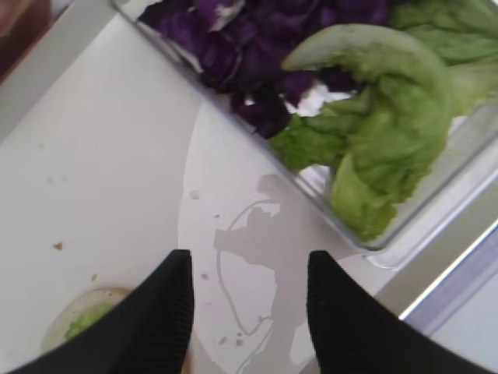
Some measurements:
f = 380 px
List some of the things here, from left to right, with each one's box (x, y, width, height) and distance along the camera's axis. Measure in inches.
- clear plastic tray: [110, 0, 388, 267], 8.4 in
- purple cabbage: [139, 0, 249, 138], 8.4 in
- green lettuce leaf: [270, 115, 77, 57], 8.3 in
- green lettuce leaf: [283, 25, 171, 216], 7.5 in
- green lettuce leaf: [391, 0, 107, 65], 7.6 in
- green lettuce leaf: [450, 61, 48, 54], 7.5 in

